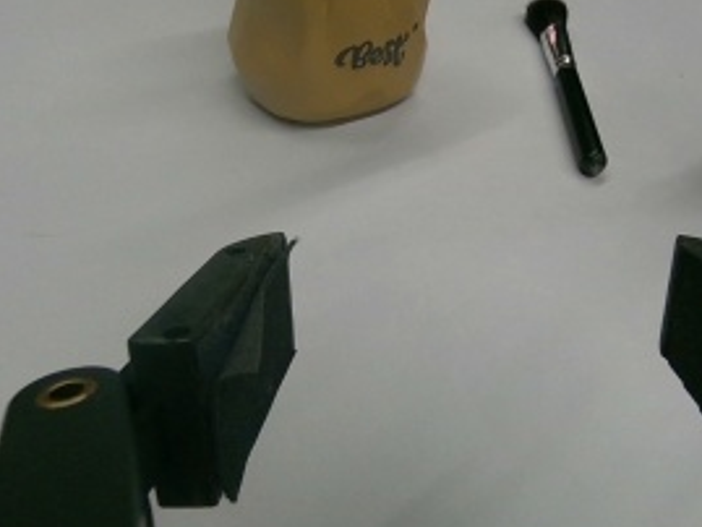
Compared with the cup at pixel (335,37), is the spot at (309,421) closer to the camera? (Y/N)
Y
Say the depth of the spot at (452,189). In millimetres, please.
221 mm
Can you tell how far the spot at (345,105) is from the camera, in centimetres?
23.3 cm
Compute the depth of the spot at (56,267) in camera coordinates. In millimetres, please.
183 mm
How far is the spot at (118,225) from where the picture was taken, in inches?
7.7 in
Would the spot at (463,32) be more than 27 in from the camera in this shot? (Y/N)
N
